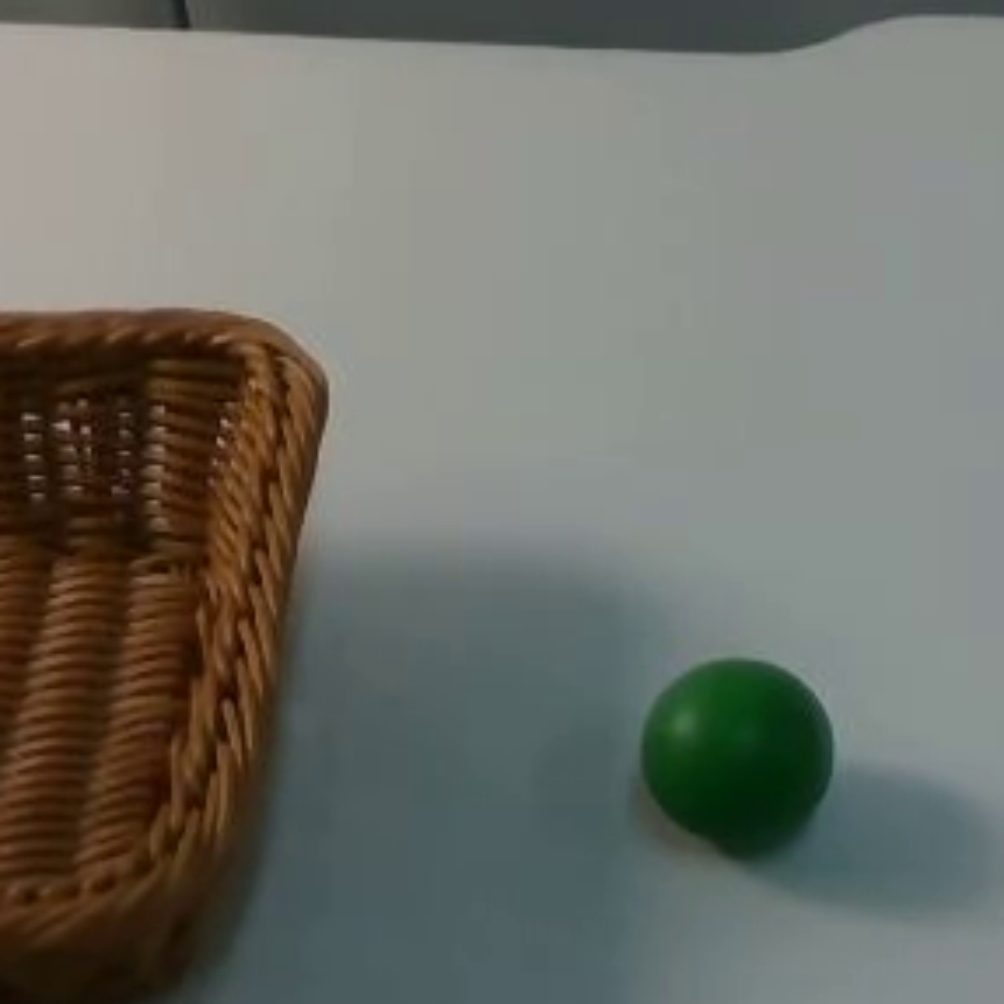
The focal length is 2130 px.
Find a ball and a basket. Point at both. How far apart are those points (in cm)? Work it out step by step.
Ball: pixel (732, 753), depth ≈ 47.8 cm
Basket: pixel (246, 610), depth ≈ 49.6 cm
Gap across the image ≈ 11.6 cm
Depth gap = 49.6 - 47.8 = 1.8 cm
Distance = √(gap across the image² + depth gap²) = √(11.6² + 1.8²) = 11.7 cm
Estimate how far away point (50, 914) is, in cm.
44.5
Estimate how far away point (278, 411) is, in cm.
53.0
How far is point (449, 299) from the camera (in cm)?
65.4
